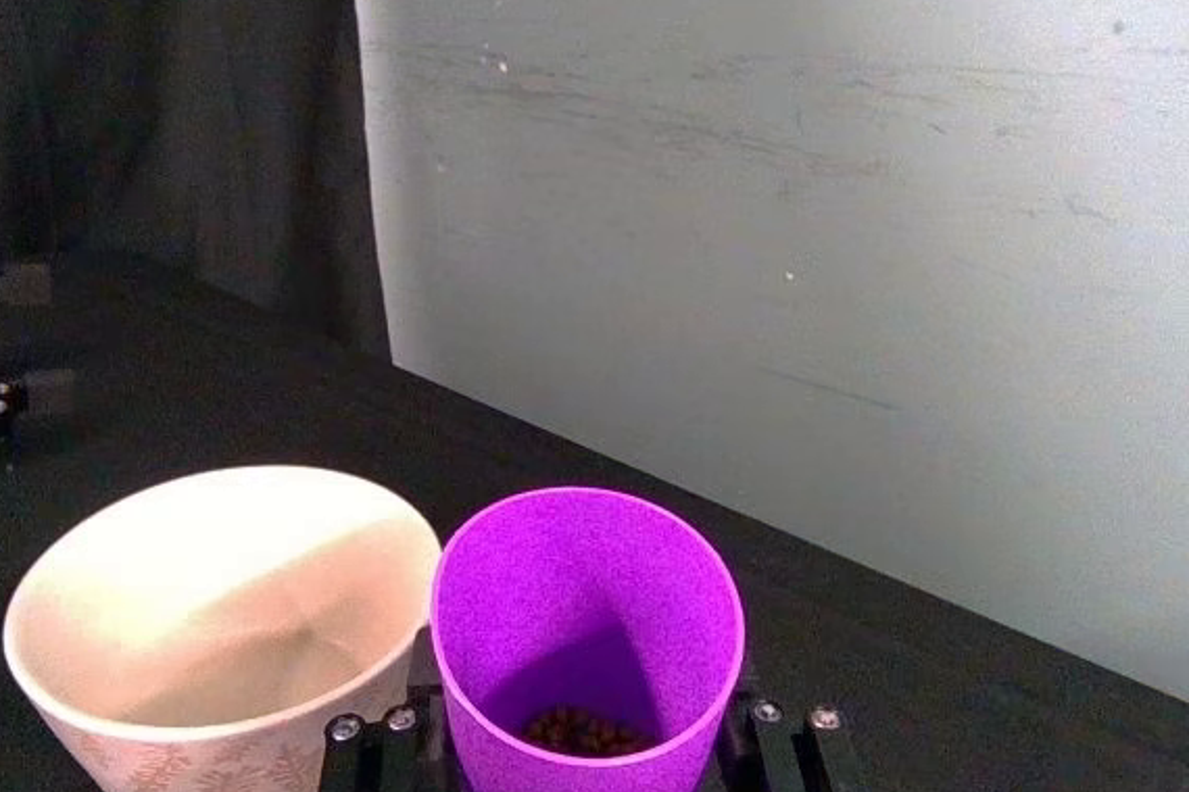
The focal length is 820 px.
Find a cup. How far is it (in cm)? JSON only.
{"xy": [236, 607], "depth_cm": 32.8}
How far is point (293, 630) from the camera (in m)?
0.332
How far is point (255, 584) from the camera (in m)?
0.329
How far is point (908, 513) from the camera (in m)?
0.699
